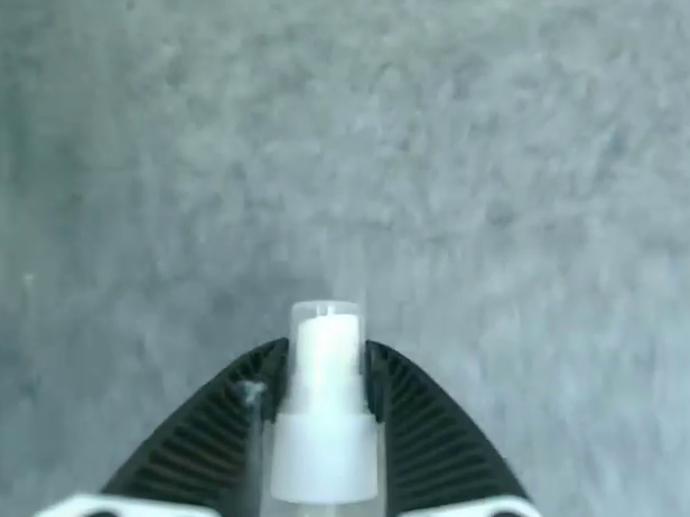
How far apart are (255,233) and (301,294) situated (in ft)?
0.068

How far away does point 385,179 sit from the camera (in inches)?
5.29

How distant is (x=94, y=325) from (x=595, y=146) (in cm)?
14.2

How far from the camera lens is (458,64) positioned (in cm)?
13.4

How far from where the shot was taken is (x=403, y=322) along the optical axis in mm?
133

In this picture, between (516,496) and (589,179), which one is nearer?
(516,496)

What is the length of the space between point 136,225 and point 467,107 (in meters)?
0.094

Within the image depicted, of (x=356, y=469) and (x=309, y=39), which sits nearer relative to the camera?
(x=356, y=469)

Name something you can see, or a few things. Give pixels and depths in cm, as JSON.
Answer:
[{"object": "capped bottle", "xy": [325, 439], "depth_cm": 10.9}]

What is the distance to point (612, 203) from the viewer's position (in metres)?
0.131

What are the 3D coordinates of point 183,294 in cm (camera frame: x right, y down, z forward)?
(-4.4, 1.0, 13.7)

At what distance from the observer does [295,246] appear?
0.135 meters

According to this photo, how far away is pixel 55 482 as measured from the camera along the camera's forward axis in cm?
13.9

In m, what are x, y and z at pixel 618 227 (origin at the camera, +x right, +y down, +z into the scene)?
(0.071, -0.008, 0.131)

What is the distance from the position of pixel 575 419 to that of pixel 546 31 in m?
0.102

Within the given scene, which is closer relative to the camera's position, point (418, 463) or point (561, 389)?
point (418, 463)

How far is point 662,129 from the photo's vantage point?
13.1 centimetres

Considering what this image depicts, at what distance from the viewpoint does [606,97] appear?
132 mm
